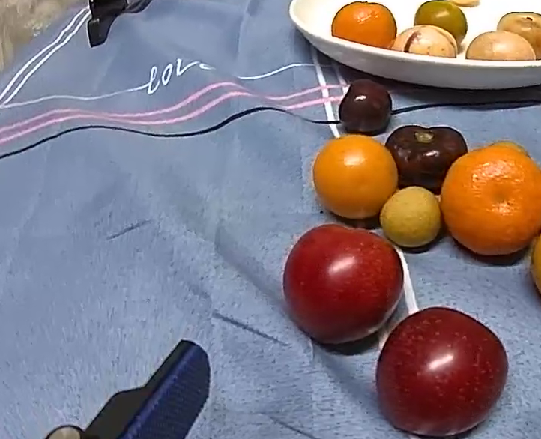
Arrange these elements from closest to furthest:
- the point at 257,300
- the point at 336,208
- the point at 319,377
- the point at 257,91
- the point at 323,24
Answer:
the point at 319,377 → the point at 257,300 → the point at 336,208 → the point at 257,91 → the point at 323,24

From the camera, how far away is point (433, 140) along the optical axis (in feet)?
0.687

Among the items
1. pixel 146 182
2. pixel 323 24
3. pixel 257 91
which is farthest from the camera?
pixel 323 24

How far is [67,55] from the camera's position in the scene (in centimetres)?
44.7

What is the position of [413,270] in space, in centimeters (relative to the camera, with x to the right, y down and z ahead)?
(5.7, 2.1, 17.9)

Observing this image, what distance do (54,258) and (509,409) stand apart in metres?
0.215

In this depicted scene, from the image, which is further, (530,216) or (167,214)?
(167,214)

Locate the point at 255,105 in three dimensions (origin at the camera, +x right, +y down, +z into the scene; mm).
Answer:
(-10, -68, 274)

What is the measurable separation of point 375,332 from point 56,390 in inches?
5.20

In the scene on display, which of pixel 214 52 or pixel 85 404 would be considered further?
pixel 214 52

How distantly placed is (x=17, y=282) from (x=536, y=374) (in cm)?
24.0

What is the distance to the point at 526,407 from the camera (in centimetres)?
12.7

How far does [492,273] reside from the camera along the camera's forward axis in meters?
0.170

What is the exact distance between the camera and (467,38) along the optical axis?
1.062 feet

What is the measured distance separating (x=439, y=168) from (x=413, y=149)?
1.5 centimetres

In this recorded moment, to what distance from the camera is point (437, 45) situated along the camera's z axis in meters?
0.260

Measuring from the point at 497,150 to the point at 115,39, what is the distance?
16.94 inches

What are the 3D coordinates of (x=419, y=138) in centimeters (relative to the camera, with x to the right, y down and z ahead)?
(7.2, -4.0, 21.4)

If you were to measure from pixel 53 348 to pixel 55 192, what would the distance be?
111 mm

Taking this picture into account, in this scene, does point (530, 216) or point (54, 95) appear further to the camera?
point (54, 95)

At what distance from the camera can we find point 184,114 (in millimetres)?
298

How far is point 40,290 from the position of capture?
0.682 ft

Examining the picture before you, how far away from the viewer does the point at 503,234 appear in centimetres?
15.9
